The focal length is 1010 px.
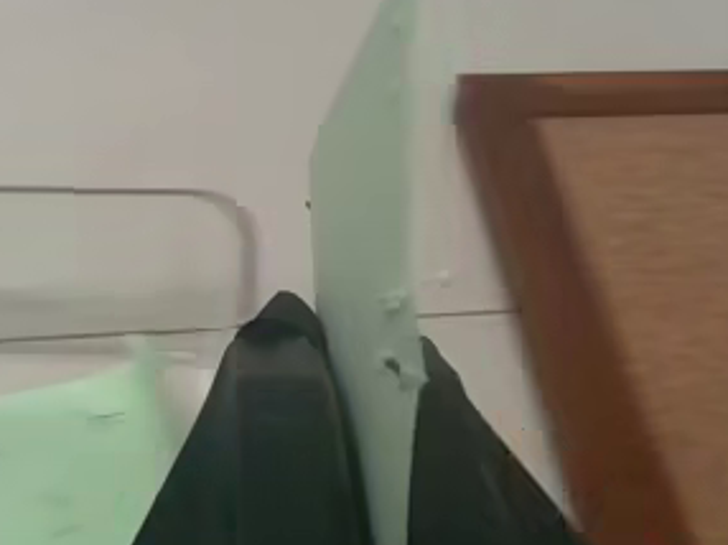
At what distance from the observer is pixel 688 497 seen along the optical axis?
0.226m

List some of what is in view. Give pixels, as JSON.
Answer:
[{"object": "green note", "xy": [375, 250]}]

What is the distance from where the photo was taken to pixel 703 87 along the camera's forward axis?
1.052ft

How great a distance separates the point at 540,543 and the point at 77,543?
16.1cm

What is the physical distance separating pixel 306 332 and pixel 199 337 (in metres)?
0.169

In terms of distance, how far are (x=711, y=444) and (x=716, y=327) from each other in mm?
35

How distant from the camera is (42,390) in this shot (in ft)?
0.759

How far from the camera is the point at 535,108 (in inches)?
12.15

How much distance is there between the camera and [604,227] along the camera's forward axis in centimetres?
27.7

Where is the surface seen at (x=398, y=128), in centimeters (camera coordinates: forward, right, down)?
(7.7, 0.2, -1.1)

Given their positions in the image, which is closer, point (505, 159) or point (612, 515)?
point (612, 515)

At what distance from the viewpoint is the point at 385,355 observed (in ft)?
0.252

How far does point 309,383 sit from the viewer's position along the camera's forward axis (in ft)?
0.255

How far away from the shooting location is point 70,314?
9.82 inches

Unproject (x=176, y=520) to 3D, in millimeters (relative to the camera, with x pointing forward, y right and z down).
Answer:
(69, -13, 17)

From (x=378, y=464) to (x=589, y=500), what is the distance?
0.525 feet

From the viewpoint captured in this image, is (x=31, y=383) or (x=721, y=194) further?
(x=721, y=194)

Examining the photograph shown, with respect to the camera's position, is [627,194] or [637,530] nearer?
[637,530]
